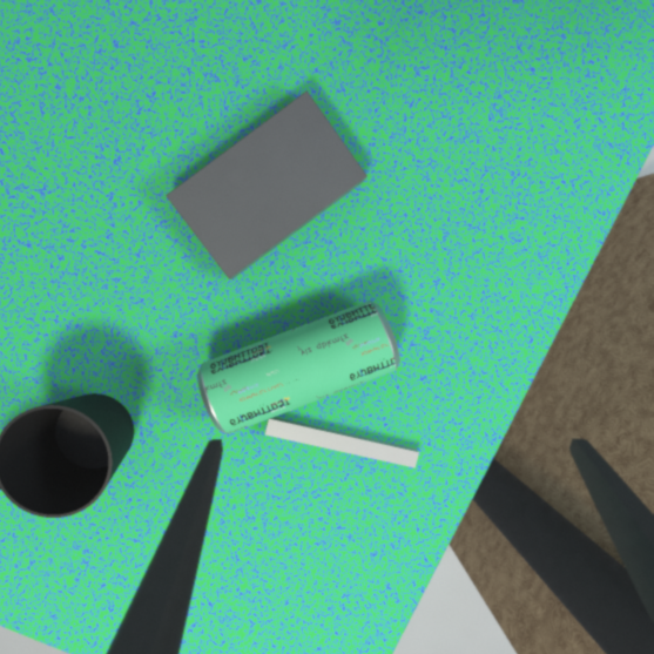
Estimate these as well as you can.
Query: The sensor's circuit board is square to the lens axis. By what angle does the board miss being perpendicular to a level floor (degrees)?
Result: 84
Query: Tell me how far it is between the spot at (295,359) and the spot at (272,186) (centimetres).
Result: 12.3
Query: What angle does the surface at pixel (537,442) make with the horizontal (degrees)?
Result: 90
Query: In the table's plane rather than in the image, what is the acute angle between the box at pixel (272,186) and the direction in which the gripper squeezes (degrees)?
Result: 36
